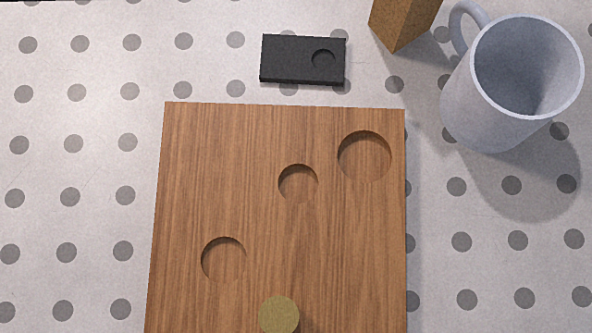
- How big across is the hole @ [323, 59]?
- 0.8in
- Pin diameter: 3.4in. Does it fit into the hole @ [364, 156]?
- nope
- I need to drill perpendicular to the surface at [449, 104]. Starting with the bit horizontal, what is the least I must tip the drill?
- 0°
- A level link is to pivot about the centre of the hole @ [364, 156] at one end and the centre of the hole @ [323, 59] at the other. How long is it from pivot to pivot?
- 3.7in
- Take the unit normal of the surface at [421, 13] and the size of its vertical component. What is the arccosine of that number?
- 90°
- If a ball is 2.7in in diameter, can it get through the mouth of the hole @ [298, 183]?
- nope
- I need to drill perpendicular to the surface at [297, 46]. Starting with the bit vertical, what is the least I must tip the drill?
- 0°
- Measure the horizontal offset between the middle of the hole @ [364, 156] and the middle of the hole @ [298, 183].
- 2.3in
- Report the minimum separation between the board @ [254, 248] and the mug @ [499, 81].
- 1.3in
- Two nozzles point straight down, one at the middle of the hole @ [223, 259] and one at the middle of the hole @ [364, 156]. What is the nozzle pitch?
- 5.5in
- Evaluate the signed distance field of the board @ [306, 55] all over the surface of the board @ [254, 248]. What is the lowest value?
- 1.0in
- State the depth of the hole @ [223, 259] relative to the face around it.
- 0.3in
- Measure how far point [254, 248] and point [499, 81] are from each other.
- 10.0in
